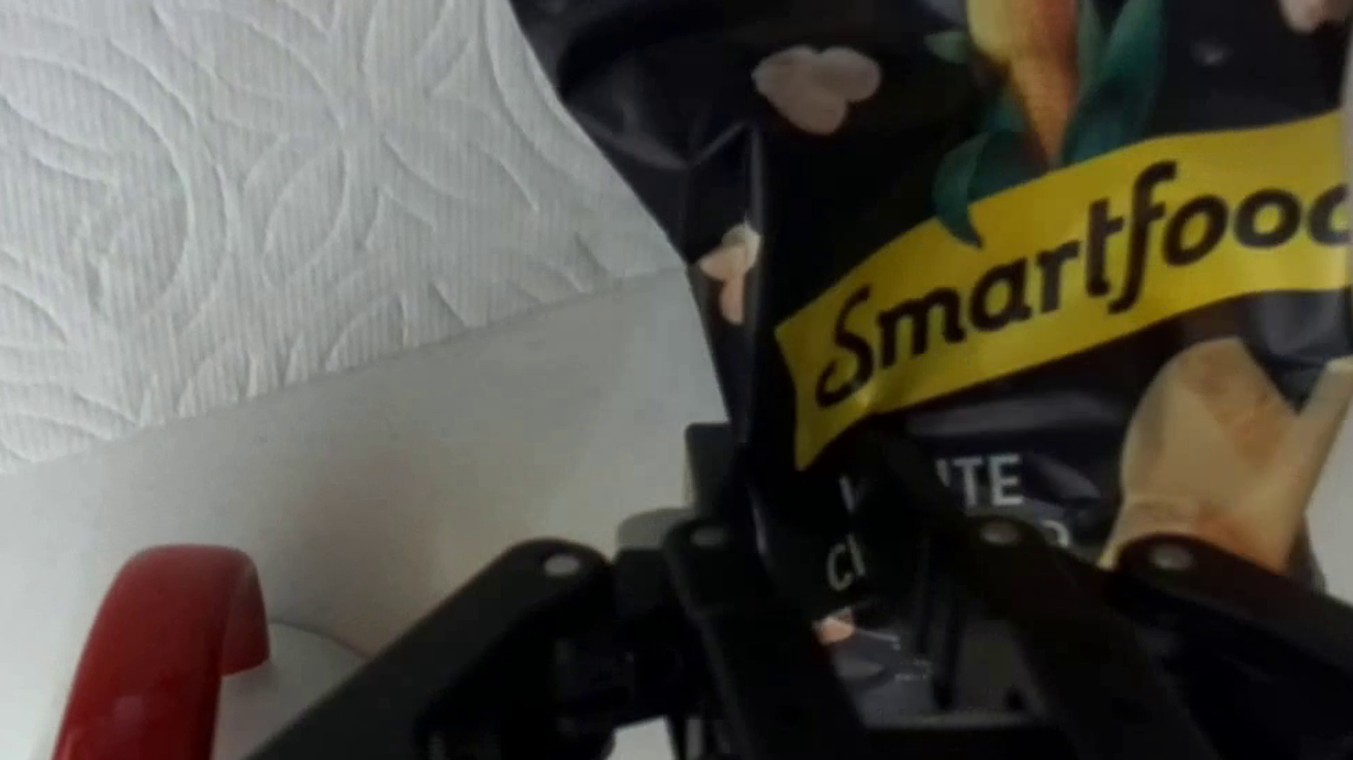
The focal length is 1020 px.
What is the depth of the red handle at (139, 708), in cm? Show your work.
Actual size: about 1.7 cm
Endpoints: (71, 685), (217, 734)
Size in the image = sqrt((217 - 71)^2 + (734 - 685)^2) = 154 px
Distance from the camera = focal length * actual size / size in the image = 1020 * 1.7 / 154 = 11.3 cm
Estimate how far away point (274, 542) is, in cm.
19.1
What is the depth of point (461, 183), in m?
0.172
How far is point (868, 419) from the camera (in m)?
0.156
